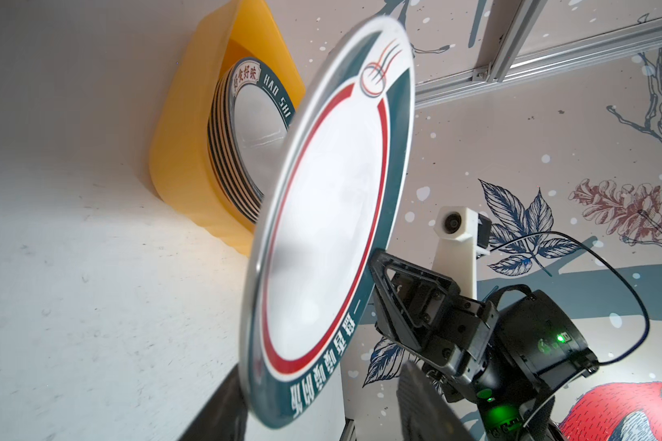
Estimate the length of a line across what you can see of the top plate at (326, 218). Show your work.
Real size ≈ 14.8 cm
Opposite edges: (258, 418), (394, 19)
Size in pixels = sqrt((394 - 258)^2 + (418 - 19)^2) = 422 px
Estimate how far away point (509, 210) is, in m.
0.586
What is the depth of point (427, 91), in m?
0.652
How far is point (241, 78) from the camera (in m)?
0.292
